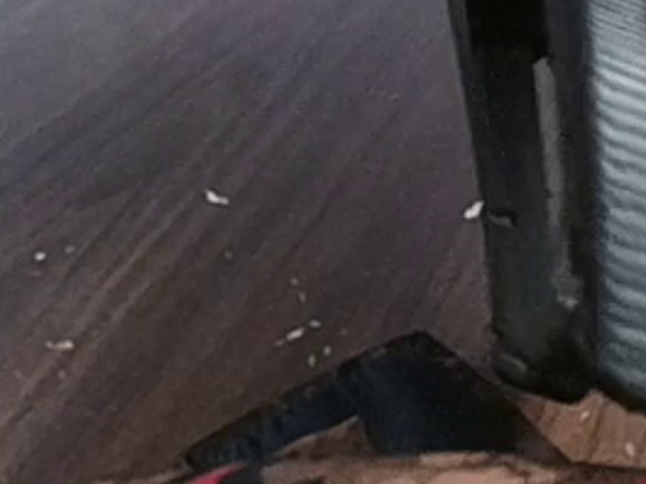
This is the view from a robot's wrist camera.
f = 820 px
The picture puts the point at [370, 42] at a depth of 288 mm.
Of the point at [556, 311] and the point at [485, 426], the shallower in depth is the point at [556, 311].
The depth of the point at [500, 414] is 154 mm.
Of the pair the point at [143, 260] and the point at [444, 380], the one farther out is the point at [143, 260].
